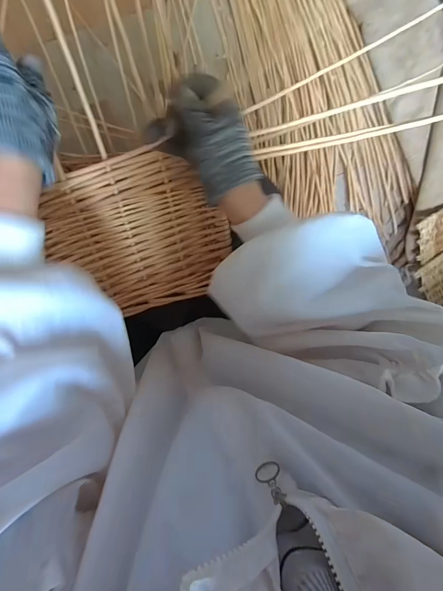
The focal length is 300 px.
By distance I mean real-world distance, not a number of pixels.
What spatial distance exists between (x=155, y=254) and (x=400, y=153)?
862 mm

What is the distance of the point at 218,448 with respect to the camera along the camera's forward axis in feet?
0.86

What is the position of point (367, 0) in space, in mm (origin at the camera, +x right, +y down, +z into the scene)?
(389, -785, 802)

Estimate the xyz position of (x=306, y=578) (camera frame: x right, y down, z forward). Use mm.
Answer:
(45, 150, 159)

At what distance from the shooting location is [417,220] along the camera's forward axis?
83.5cm

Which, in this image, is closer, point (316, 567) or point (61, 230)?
point (316, 567)

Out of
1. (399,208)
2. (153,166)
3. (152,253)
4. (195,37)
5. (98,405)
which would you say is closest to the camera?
(98,405)

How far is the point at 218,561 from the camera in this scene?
0.492 ft

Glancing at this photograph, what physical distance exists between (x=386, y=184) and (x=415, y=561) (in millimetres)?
996

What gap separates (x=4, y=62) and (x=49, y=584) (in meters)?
0.33

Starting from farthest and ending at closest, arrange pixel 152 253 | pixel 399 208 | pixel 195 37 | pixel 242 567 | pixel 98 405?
pixel 399 208 > pixel 195 37 > pixel 152 253 > pixel 98 405 > pixel 242 567

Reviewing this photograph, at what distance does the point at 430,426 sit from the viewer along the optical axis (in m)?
0.20

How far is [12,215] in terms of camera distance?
21.8cm

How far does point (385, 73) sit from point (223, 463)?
3.554 feet

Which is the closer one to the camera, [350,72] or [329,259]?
[329,259]

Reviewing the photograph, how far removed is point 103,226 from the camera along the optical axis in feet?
1.24

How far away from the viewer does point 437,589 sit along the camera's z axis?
131 millimetres

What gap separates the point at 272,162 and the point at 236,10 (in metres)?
0.45

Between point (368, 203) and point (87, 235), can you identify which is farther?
point (368, 203)

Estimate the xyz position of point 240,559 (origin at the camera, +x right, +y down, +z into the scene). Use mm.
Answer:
(10, 138, 157)

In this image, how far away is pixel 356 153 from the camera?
902 mm

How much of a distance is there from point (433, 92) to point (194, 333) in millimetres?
944

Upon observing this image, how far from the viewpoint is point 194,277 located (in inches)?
17.29
